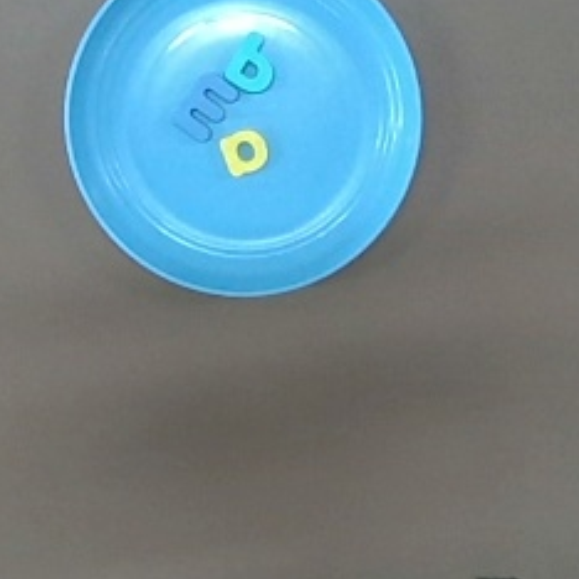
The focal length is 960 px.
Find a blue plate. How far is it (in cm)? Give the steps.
Location: (322, 169)
Edge pixels: (63, 117), (421, 117)
Size in pixels = 421 − 63 = 358 px
Real size ≈ 19.8 cm
Distance from the camera = focal length × real size ÷ size in pixels = 960 × 19.8 ÷ 358 = 53.1 cm
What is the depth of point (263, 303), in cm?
57.8
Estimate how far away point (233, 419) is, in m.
0.593
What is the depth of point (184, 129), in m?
0.548
